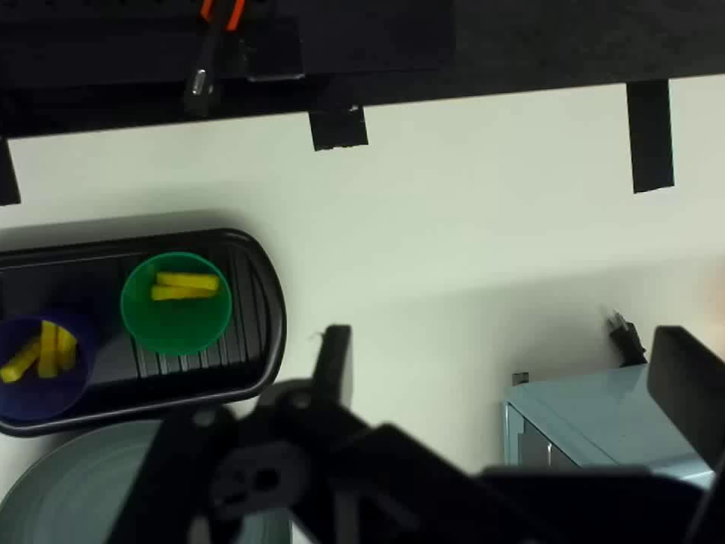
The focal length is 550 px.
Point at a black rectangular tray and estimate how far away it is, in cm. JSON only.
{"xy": [12, 284], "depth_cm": 45.4}
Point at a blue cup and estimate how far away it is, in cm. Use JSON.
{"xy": [32, 399], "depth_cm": 42.4}
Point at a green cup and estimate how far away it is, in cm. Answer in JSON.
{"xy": [176, 327], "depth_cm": 44.6}
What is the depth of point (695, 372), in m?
0.134
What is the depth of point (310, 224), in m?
0.504
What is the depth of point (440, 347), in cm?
55.6
